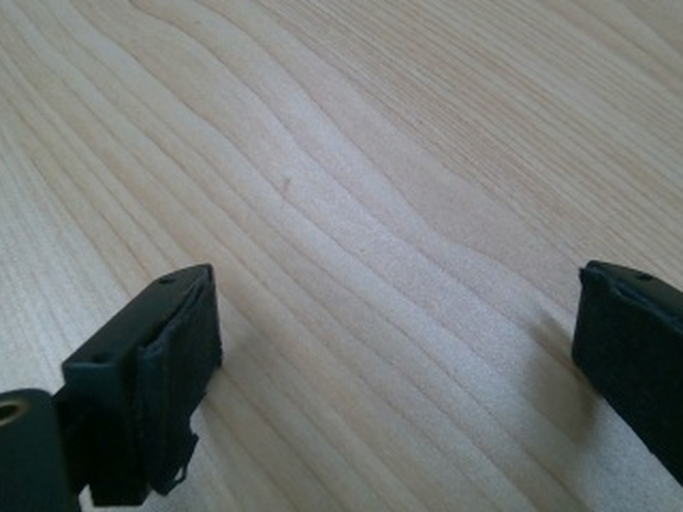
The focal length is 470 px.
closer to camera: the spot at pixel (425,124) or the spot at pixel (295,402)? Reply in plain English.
Of the two, the spot at pixel (425,124) and the spot at pixel (295,402), the one nearest the camera is the spot at pixel (295,402).

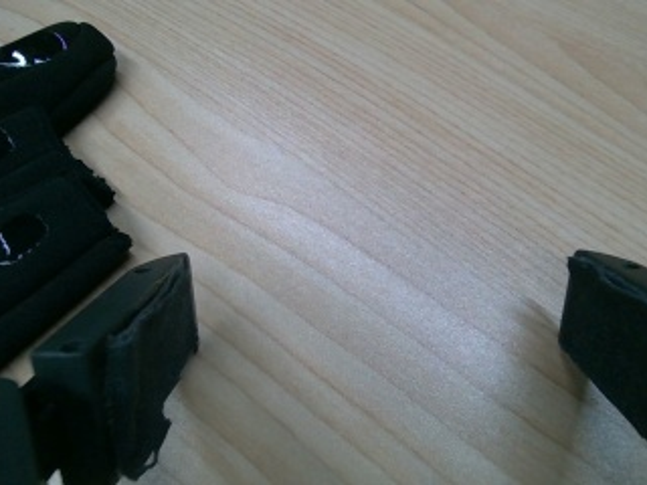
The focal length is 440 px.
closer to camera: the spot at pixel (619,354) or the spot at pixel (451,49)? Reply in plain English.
Of the two, the spot at pixel (619,354) and the spot at pixel (451,49), the one nearest the camera is the spot at pixel (619,354).

